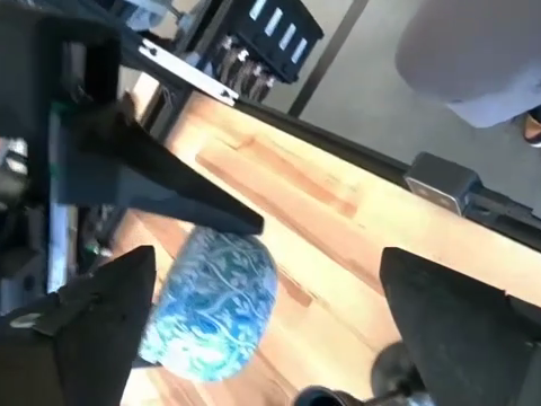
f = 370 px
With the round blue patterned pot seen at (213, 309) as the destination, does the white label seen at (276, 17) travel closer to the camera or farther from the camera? Closer.
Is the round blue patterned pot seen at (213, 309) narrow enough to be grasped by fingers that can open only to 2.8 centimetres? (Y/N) N.
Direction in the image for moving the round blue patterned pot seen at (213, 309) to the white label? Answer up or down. Up.
